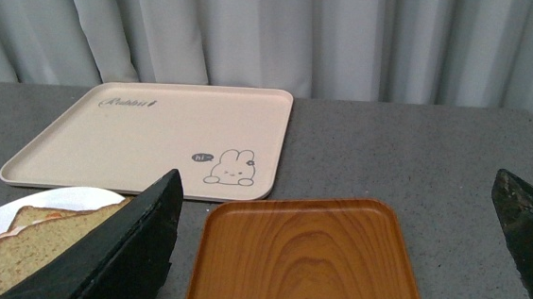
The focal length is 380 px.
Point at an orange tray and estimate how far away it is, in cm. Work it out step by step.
Pixel: (303, 257)
Opposite edges: (197, 257), (407, 257)
Apparent size = 407 - 197 = 210 px
Actual size ≈ 22.5 cm
Depth = focal length * actual size / apparent size = 380 * 22.5 / 210 = 40.7 cm
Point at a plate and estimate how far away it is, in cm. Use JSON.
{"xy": [75, 198], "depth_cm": 44.9}
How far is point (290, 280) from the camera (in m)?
0.383
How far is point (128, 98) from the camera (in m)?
0.699
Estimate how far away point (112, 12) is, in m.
0.643
